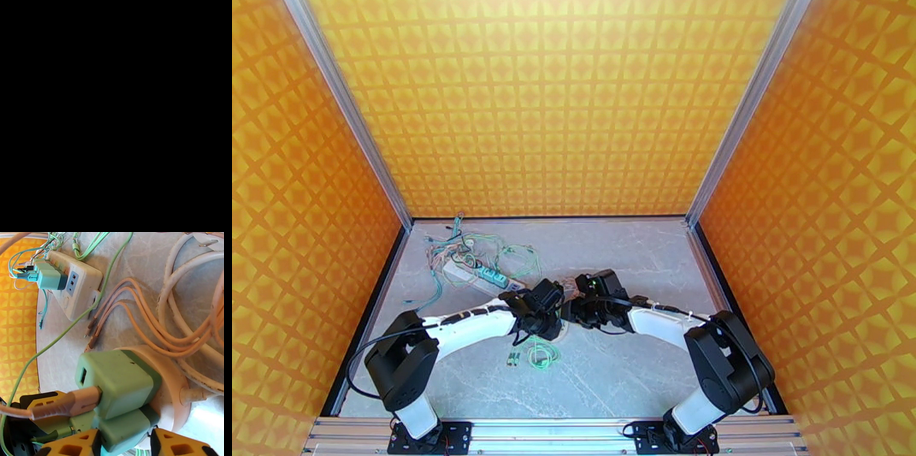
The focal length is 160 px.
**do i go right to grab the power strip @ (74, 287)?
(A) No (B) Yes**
A

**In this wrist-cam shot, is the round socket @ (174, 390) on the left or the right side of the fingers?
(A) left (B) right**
B

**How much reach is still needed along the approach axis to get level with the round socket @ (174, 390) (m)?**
0.024 m

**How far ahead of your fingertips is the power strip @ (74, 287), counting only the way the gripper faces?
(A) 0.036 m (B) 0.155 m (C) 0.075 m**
B

